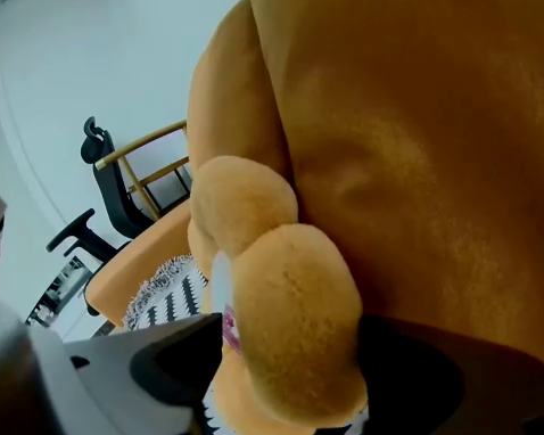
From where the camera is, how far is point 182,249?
45.3 cm

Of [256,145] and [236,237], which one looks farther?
[256,145]

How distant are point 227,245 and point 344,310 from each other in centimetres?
8.3

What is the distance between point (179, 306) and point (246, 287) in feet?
1.25

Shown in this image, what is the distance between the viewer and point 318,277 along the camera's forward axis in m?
0.07

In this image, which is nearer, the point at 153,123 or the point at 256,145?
the point at 256,145

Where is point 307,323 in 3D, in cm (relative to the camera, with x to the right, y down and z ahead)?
(1.6, 4.8, 6.7)

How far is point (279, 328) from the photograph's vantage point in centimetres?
7.0

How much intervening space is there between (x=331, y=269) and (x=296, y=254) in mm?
19

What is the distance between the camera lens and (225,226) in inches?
4.41

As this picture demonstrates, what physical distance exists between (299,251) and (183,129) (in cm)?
64.4

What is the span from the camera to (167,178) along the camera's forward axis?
3.702 feet

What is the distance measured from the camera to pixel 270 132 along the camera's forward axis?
6.81 inches

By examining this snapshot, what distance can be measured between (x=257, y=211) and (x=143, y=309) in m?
0.51

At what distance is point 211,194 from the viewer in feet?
0.42

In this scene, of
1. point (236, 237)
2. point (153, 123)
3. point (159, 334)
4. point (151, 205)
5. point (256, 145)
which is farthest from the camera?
point (153, 123)

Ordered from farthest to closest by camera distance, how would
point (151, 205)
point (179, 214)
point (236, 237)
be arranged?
point (151, 205)
point (179, 214)
point (236, 237)

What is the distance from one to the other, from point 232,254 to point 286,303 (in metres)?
0.05

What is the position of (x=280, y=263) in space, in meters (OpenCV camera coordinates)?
(0.004, 0.022, 0.080)

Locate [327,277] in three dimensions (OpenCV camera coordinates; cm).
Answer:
(2.6, 2.8, 7.5)

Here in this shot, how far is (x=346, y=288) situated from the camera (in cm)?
7.4

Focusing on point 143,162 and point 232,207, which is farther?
point 143,162

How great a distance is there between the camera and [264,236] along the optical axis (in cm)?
10.4
